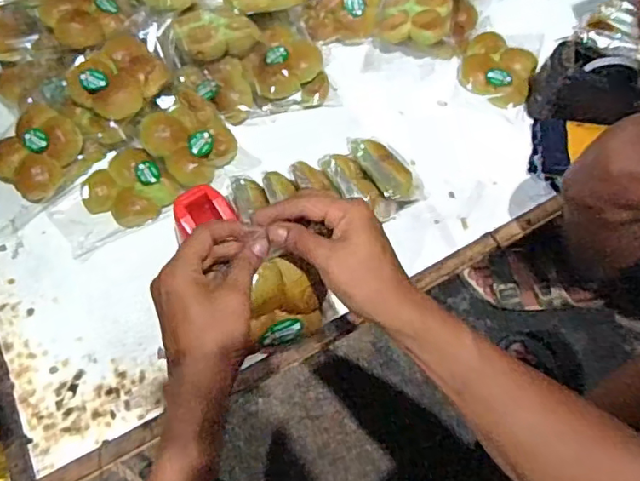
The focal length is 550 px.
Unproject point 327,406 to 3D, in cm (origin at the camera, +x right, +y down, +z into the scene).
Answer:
(1.1, 26.5, 89.5)

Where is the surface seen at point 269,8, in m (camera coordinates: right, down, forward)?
(-0.077, -0.351, 0.807)

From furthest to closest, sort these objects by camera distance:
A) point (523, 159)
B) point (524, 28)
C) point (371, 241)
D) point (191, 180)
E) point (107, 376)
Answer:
point (524, 28) → point (523, 159) → point (191, 180) → point (107, 376) → point (371, 241)

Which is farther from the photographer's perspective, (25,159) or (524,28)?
(524,28)

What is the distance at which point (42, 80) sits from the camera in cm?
77.8

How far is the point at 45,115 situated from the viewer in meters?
0.710

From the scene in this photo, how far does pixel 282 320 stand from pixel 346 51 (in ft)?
1.789

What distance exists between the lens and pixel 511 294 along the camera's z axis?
37.12 inches

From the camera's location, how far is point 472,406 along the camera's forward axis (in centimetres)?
42.4

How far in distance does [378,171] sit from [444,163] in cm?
16.7

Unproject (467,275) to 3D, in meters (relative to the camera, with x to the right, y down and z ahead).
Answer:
(0.259, 0.060, 0.980)

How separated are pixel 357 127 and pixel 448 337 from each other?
470 mm

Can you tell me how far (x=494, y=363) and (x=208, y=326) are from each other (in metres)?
0.211

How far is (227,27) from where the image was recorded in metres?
0.752

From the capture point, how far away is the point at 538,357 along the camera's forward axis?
91.5cm

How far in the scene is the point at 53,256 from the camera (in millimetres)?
709

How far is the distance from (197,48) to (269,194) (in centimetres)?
25.5

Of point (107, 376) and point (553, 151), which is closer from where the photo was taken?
point (107, 376)

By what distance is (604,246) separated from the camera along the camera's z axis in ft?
2.297

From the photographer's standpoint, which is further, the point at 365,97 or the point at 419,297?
the point at 365,97

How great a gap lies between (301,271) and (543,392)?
0.203 metres

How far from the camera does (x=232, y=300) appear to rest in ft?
1.300

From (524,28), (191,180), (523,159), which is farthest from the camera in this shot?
(524,28)
